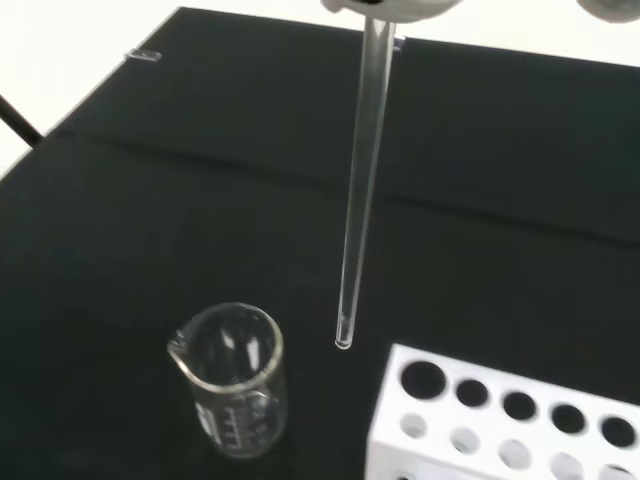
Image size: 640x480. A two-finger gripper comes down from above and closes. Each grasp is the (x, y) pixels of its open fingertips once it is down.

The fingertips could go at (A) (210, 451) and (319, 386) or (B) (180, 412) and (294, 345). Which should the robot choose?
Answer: B

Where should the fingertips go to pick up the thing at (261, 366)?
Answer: [[163, 386], [295, 354]]

